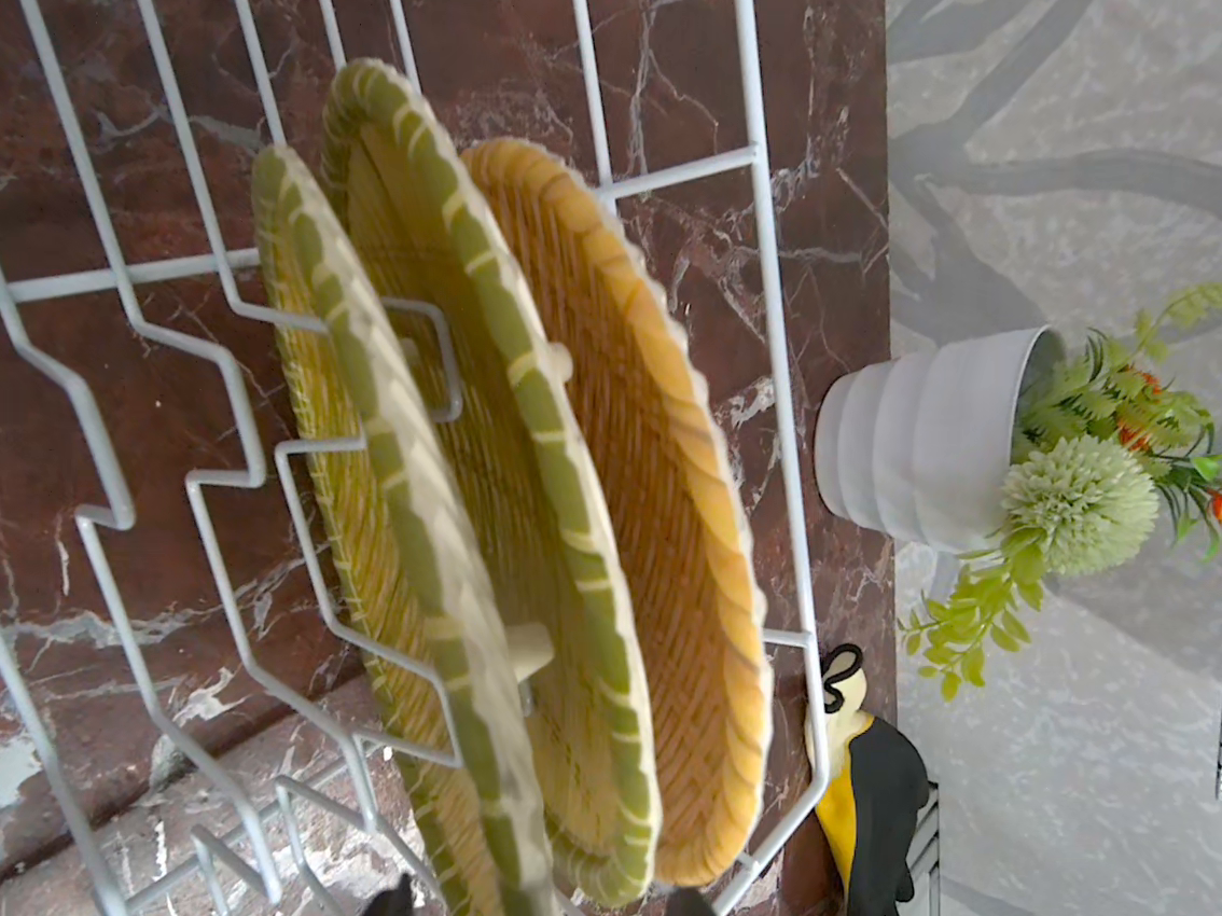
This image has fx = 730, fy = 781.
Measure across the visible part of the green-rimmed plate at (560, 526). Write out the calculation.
True span ≈ 13.2 cm
Edges: (373, 62), (651, 871)
Apparent span = √((651 − 373)² + (871 − 62)²) = 855 px
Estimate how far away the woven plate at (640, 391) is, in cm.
12.8
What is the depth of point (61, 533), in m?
0.196
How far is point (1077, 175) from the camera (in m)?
0.505
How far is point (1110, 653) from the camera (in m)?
0.550
